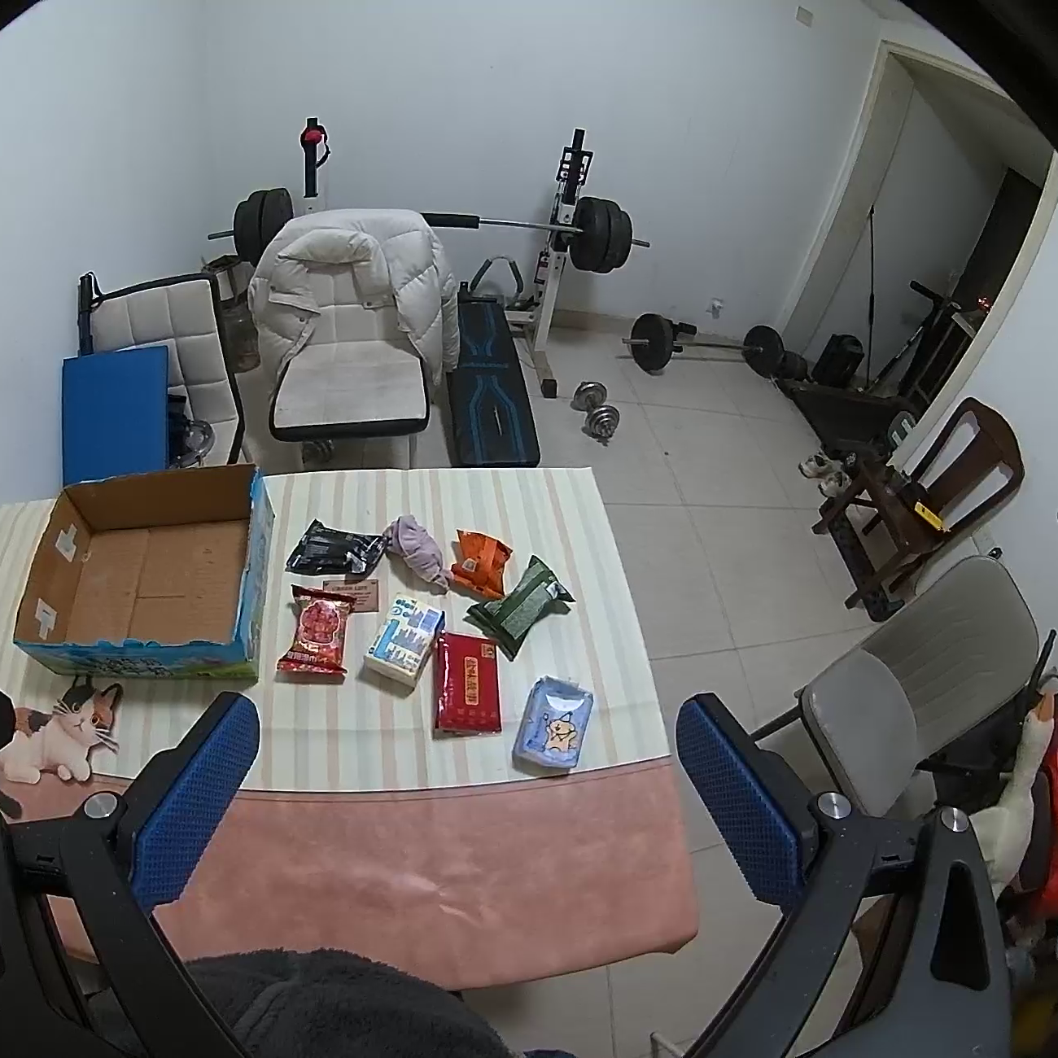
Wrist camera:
Input: Horizontally in the photo, is the path from the black pack at (334, 548) to the blue tissue pack at (553, 725) to the right or to the left? Answer in JSON.
Output: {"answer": "right"}
Input: If the robot picked up the red snack bag at (315, 631), would it need to carry it left or right to reach the green pack at (521, 605)? Answer in JSON.
Output: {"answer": "right"}
Input: Compared to the empty open cardboard box at (146, 570), does the red tissue pack at (468, 684) lie to the left or the right in this wrist-camera image? Answer in JSON.
Output: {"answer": "right"}
Input: The purple cloth at (419, 550) is the destination. Which way should the empty open cardboard box at (146, 570) be pushed: left or right? Answer in JSON.
Output: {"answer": "right"}
Input: Looking at the gripper camera image, is the white tissue pack at (404, 644) narrower than 40 millimeters? Answer in JSON.
Output: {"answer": false}
Input: Quick one: the orange pack at (482, 560) narrower than 100 millimeters? Answer in JSON.
Output: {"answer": true}
Input: To get the empty open cardboard box at (146, 570) over to the white tissue pack at (404, 644), would it have to go right or left in the image? Answer in JSON.
Output: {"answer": "right"}
